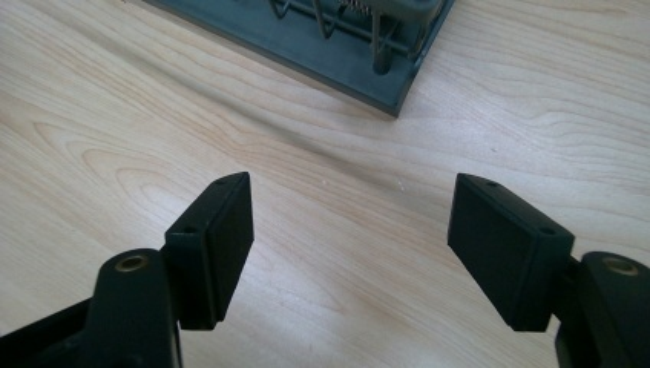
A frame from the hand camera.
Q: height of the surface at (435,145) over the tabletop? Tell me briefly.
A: It's 0 millimetres up.
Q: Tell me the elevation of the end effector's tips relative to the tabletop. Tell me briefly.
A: The tips are 87 millimetres up.
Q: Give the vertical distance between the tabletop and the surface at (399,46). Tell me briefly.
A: Its height is 31 millimetres.
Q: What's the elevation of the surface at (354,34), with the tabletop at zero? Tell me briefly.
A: It's 23 millimetres up.
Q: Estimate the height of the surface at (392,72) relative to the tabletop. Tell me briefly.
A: Its height is 19 millimetres.
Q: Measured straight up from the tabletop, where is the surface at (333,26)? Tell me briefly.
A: It's 23 millimetres up.
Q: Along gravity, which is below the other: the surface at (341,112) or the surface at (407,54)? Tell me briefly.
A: It's the surface at (341,112).
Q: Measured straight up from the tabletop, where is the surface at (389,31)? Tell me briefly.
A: It's 36 millimetres up.
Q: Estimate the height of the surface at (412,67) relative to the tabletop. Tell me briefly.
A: It's 22 millimetres up.
